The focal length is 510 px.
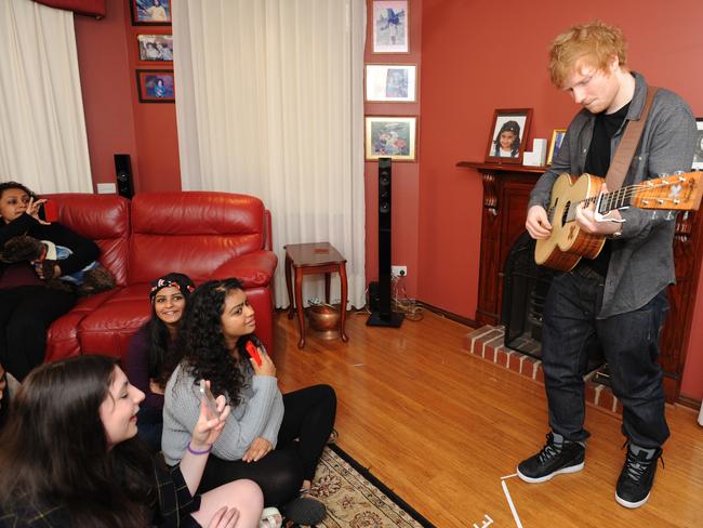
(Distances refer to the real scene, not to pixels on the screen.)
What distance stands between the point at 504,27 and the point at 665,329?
1.91 metres

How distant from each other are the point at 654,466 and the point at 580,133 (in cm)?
126

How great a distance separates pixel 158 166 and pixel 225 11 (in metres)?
1.24

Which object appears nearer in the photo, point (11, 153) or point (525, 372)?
point (525, 372)

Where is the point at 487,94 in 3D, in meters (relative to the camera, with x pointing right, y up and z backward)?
(0.86, 1.07, -3.18)

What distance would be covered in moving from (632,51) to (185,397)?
98.9 inches

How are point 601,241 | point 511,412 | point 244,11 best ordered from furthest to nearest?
point 244,11 > point 511,412 > point 601,241

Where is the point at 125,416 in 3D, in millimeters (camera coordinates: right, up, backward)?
(-489, -329, -1095)

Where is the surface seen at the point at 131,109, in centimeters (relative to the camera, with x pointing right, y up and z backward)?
(-166, 116, -380)

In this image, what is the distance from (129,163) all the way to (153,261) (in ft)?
3.43

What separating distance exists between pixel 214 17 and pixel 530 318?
286 cm

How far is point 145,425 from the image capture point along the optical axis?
1.96 m

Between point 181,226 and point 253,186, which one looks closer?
point 181,226

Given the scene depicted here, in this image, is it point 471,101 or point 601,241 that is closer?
point 601,241

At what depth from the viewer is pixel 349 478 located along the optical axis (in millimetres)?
2025

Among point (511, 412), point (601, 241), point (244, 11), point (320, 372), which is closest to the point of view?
point (601, 241)

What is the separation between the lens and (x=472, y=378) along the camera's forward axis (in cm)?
284

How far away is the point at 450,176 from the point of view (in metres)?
3.53

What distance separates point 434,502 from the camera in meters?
1.90

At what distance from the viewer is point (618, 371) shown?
177 cm

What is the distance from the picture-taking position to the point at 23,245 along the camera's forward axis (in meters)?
2.68

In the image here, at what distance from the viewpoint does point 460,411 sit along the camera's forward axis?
8.24 feet

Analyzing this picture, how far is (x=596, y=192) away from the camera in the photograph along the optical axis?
1.60m
